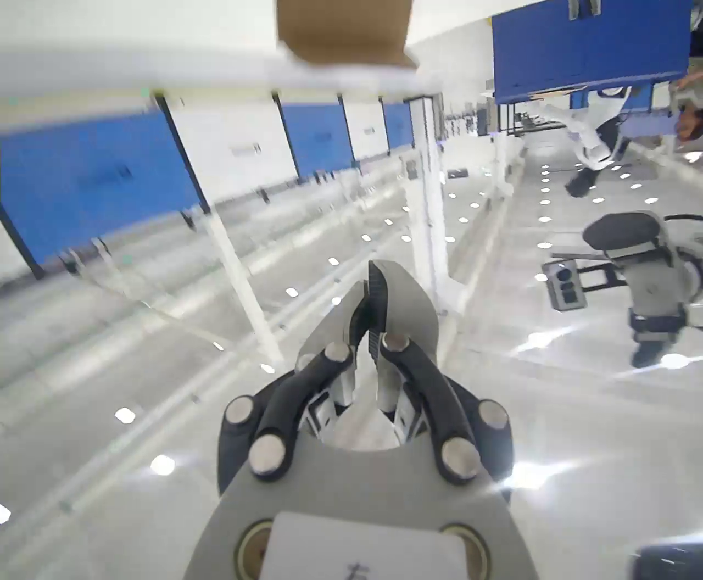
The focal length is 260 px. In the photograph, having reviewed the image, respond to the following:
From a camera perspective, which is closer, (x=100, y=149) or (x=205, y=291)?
(x=100, y=149)

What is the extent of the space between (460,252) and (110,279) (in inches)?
262.92

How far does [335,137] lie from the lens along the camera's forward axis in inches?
174.18

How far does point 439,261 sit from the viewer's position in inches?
201.14

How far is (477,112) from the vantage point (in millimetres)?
5368

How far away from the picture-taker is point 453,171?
661.6 centimetres

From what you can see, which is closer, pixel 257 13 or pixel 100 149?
pixel 257 13

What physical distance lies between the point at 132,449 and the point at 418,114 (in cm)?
717.3

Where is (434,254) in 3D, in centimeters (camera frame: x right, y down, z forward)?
(150.0, -42.8, 509.6)

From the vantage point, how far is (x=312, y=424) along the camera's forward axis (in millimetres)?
74

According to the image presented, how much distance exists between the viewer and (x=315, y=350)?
0.303ft

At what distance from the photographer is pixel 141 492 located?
2.790m

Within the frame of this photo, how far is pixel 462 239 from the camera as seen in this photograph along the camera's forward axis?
6.356 m

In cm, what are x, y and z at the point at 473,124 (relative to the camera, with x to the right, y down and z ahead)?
(251.6, -328.9, 563.2)

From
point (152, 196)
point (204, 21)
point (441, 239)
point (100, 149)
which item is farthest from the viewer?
point (441, 239)

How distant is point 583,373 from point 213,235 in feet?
16.502

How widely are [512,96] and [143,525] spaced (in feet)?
15.969

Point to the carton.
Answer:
[344,27]
